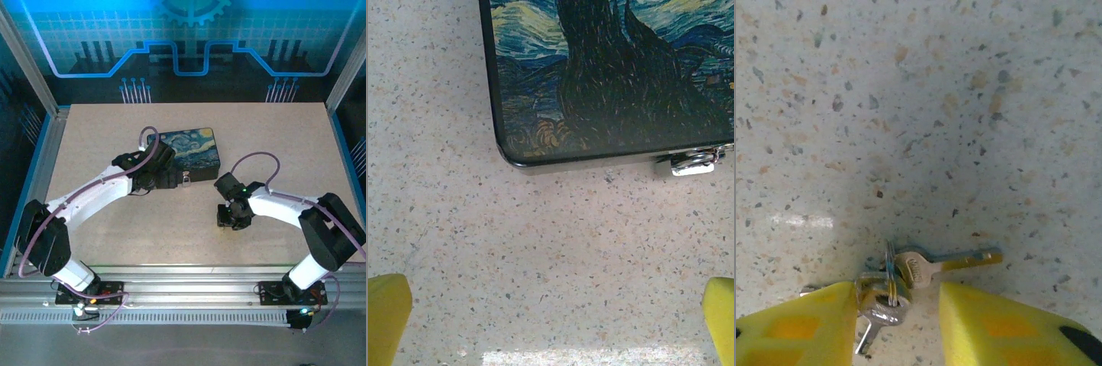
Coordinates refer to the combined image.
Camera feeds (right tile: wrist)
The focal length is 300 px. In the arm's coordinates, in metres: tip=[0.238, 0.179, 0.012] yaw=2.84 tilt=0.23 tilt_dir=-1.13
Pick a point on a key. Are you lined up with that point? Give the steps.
Key: pixel (913, 267)
Where the gripper would land: (897, 296)
Gap right in the picture ≈ 0.006 m
Gap up in the picture ≈ 0.009 m
Picture right, in the arm's axes = (cos(yaw), sin(yaw)) = (cos(2.84), sin(2.84)) = (-0.955, 0.297)
Picture up, in the arm's axes = (-sin(yaw), cos(yaw)) = (-0.297, -0.955)
Move = gap right * picture right + gap up * picture up = 0.006 * (-0.955, 0.297) + 0.009 * (-0.297, -0.955) = (-0.008, -0.007) m
Target = tip + move = (0.238, 0.179) + (-0.008, -0.007) = (0.230, 0.172) m
Distance to move = sqrt((-0.008)^2 + (-0.007)^2) = 0.011 m
Lined up (within 0.02 m)? 0.011 < 0.02, so yes
